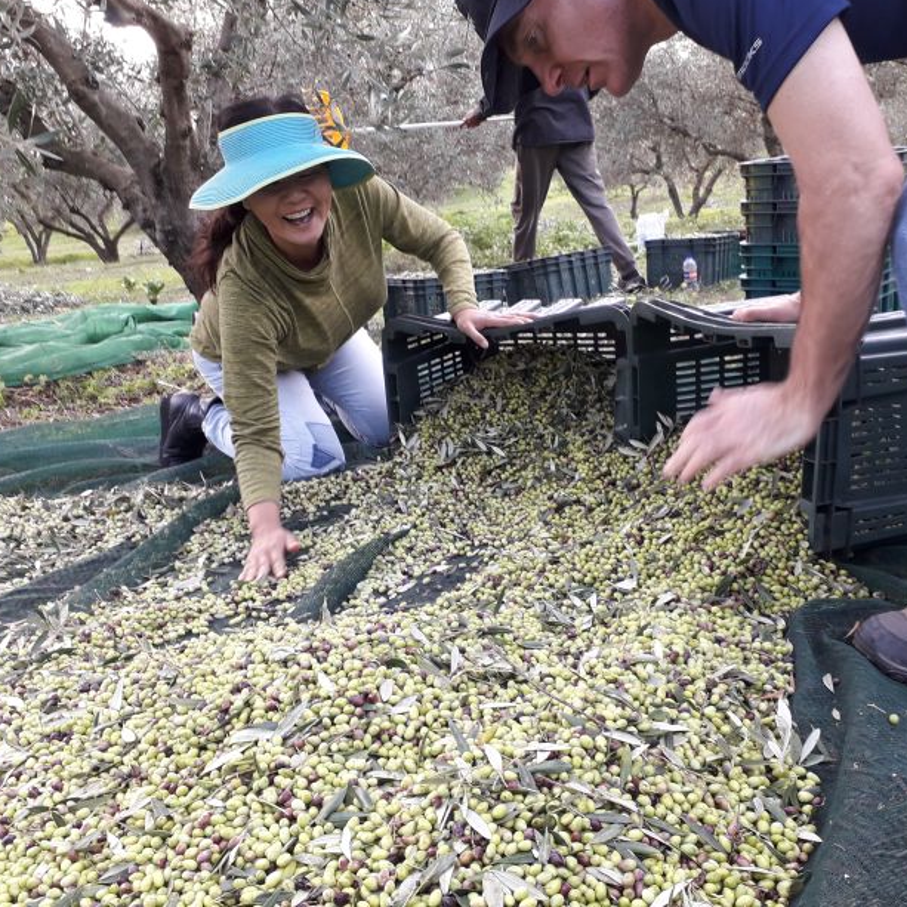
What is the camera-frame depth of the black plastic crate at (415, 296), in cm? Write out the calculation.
Opposite edges: (383, 309), (447, 309)
Actual size parallel to the image plane ≈ 35.0 cm
Size in the image = 447 − 383 = 64 px
Focal length ≈ 890 px
Distance from the camera = focal length × actual size ÷ size in the image = 890 × 35.0 ÷ 64 = 486.7 cm
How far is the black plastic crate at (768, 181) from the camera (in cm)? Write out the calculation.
Opposite edges: (740, 176), (794, 176)
Actual size parallel to the image plane ≈ 24.4 cm
Size in the image = 794 − 740 = 54 px
Distance from the camera = focal length × actual size ÷ size in the image = 890 × 24.4 ÷ 54 = 402.1 cm
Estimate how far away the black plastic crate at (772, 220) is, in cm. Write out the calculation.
Opposite edges: (744, 222), (797, 222)
Actual size parallel to the image plane ≈ 23.9 cm
Size in the image = 797 − 744 = 53 px
Distance from the camera = focal length × actual size ÷ size in the image = 890 × 23.9 ÷ 53 = 401.3 cm
